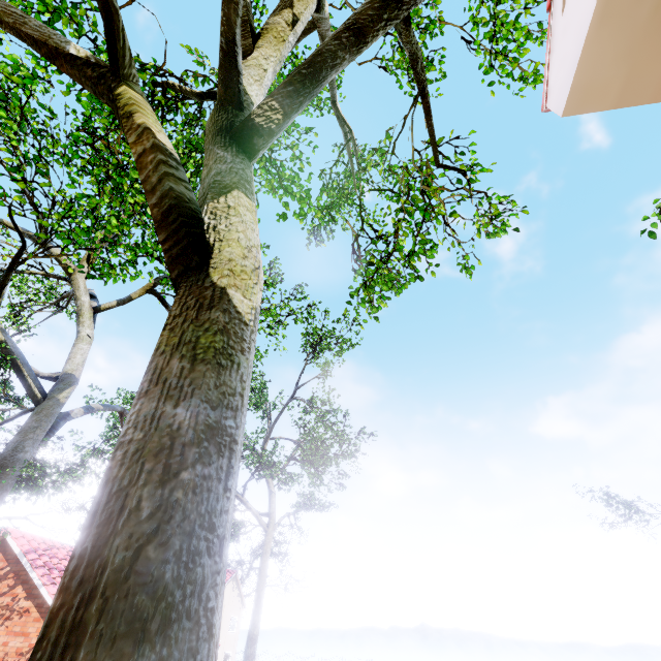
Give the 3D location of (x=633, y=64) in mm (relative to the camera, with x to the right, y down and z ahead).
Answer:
(1492, -1309, 1627)

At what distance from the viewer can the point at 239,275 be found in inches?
80.6

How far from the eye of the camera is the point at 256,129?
10.2ft

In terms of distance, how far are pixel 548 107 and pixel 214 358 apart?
234 cm

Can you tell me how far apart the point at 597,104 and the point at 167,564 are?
2.83 metres

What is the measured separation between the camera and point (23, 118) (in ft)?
26.5

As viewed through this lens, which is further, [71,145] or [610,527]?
[610,527]

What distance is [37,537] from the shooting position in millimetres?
14180

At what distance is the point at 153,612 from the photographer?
3.19ft

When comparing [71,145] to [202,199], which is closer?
[202,199]

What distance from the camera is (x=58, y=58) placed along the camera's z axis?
2938 mm

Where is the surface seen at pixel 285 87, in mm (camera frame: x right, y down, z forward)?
(-429, -2323, 3156)

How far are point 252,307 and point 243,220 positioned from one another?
769 mm

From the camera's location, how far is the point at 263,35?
4.58m

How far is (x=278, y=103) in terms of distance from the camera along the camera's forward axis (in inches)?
124

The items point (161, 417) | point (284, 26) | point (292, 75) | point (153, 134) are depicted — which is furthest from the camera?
point (284, 26)

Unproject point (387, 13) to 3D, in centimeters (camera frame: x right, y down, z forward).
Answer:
(59, -324, 338)

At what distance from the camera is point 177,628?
3.29 feet

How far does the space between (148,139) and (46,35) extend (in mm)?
1893

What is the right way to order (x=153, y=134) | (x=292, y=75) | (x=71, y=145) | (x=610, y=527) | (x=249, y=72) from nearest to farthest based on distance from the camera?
(x=153, y=134)
(x=292, y=75)
(x=249, y=72)
(x=71, y=145)
(x=610, y=527)

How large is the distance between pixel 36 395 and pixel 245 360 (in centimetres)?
1290

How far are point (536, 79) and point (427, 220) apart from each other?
4544mm

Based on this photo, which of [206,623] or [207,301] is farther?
[207,301]
